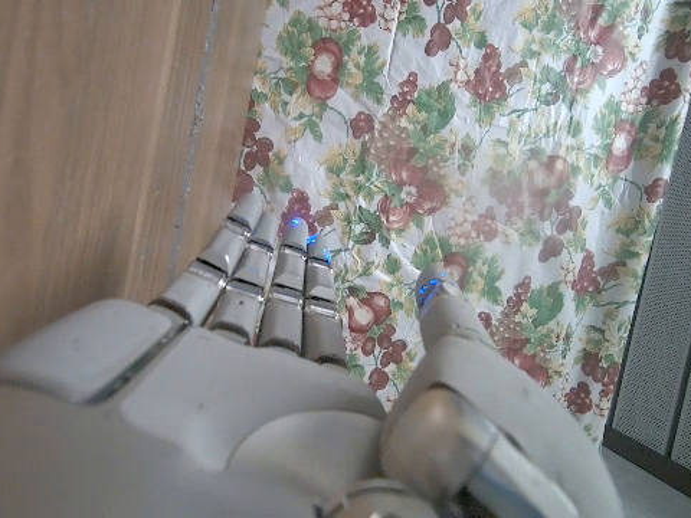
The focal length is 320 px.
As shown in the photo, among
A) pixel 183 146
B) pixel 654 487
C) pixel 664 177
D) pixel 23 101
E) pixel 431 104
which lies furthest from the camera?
pixel 654 487

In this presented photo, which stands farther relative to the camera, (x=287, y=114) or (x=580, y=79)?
(x=580, y=79)

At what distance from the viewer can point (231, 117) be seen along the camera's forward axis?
1.390 feet

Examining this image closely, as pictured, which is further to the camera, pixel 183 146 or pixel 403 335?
pixel 403 335

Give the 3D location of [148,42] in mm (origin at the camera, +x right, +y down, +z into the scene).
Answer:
(-113, -115, 183)

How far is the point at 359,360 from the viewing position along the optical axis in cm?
60.3

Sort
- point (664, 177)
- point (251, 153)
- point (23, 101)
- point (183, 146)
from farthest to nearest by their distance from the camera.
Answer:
1. point (664, 177)
2. point (251, 153)
3. point (183, 146)
4. point (23, 101)

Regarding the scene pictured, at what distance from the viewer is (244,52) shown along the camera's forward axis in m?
0.429

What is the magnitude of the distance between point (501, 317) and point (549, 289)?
0.109 m

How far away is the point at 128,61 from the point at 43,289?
0.114 m

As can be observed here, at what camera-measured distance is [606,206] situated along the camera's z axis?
0.679m

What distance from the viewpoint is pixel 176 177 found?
0.264m

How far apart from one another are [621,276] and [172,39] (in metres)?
0.828

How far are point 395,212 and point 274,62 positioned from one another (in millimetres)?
311

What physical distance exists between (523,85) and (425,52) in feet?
0.625

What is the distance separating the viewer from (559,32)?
0.618m

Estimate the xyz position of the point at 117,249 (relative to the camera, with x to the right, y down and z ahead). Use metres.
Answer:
(-0.137, -0.005, 0.186)

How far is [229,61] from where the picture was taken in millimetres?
368

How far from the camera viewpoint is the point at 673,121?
64.8 centimetres

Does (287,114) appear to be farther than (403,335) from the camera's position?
No

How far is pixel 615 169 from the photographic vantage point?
2.215ft

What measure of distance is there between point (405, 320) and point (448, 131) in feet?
1.073

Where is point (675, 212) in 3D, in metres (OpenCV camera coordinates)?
(1.152, -0.148, 1.209)
